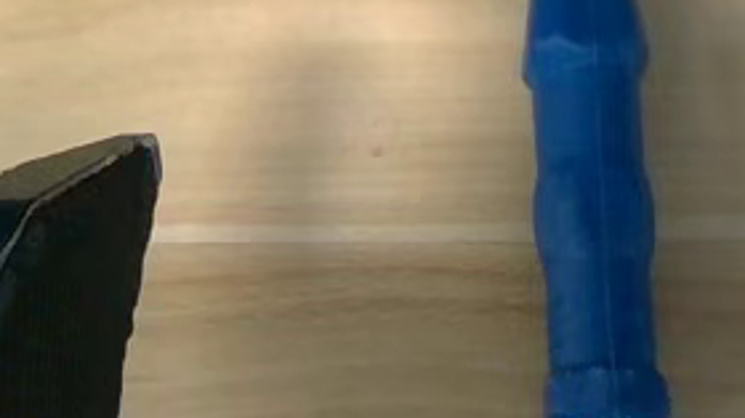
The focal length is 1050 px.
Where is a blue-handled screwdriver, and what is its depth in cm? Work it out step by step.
Pixel: (594, 190)
Opposite edges: (546, 309), (652, 303)
Size in pixels = √((652 − 546)² + (309 − 303)²) = 106 px
True size ≈ 1.5 cm
Depth = focal length × true size / size in pixels = 1050 × 1.5 / 106 = 14.9 cm
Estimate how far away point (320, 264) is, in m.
0.171
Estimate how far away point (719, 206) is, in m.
0.172
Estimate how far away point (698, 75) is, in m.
0.182
